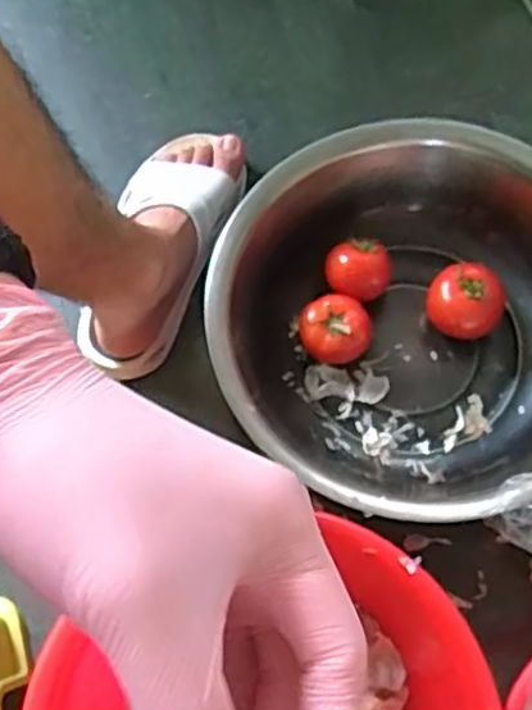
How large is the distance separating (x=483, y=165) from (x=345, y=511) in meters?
0.36

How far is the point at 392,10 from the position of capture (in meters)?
0.93

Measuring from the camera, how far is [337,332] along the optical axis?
750 millimetres

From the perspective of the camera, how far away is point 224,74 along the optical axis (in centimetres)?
93.3

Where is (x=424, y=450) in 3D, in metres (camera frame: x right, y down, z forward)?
(0.152, 0.092, 0.755)

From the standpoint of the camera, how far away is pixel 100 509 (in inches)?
7.26

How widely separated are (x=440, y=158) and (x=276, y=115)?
22.1 centimetres

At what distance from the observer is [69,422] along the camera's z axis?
19.7cm

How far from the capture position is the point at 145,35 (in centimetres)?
95.4

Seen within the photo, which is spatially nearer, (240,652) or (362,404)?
(240,652)

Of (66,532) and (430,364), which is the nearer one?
(66,532)

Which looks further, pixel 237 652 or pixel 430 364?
pixel 430 364

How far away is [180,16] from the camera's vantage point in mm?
965

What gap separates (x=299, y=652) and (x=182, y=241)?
0.58 metres

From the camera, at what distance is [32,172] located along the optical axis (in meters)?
0.46

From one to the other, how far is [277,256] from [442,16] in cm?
38.4

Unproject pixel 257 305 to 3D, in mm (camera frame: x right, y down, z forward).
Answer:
(-9, -48, 773)

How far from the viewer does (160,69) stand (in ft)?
3.09

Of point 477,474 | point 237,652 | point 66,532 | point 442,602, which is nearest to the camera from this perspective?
point 66,532

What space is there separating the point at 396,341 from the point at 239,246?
7.21 inches

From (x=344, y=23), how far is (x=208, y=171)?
10.68 inches

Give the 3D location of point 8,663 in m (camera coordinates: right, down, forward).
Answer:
(-0.228, 0.274, 0.695)

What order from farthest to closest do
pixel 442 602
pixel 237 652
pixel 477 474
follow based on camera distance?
pixel 477 474 → pixel 442 602 → pixel 237 652
